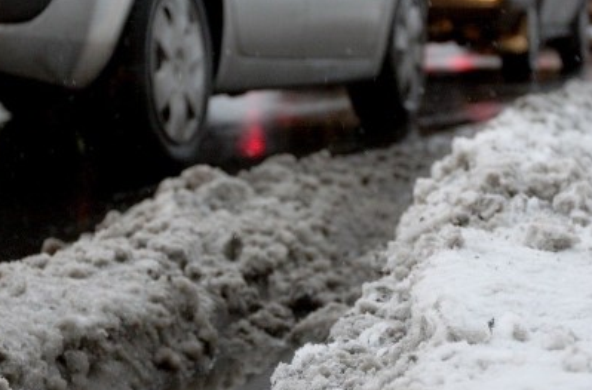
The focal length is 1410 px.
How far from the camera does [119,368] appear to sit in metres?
3.09

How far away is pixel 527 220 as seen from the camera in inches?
139

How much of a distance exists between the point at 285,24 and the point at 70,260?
8.99 ft

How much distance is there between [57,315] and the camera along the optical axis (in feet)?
10.1

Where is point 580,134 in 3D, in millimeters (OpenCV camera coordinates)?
(1161, -248, 5780)

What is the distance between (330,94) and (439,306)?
304 inches

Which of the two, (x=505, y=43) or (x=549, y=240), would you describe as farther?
(x=505, y=43)

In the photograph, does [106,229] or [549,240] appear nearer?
[549,240]

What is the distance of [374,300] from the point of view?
10.1ft

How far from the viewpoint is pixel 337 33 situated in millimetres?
6649

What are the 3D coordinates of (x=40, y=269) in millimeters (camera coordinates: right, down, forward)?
(-632, 184, 3491)

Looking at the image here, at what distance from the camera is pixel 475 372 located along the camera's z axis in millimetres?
2153

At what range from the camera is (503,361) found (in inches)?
87.0

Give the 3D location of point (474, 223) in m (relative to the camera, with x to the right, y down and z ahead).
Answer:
(0.44, 0.07, 3.49)

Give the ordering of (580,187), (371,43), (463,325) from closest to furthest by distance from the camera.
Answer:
(463,325) → (580,187) → (371,43)

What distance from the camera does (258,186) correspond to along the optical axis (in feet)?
15.5

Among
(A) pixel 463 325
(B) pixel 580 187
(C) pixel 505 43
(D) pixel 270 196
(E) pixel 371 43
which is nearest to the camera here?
(A) pixel 463 325

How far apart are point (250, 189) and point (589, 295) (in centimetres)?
194

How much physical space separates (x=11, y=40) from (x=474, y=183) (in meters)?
1.58

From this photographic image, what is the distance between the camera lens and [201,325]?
3.40 metres

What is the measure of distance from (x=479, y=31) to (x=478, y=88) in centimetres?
47

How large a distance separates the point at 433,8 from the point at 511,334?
8521 mm

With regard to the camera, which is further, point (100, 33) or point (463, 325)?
point (100, 33)
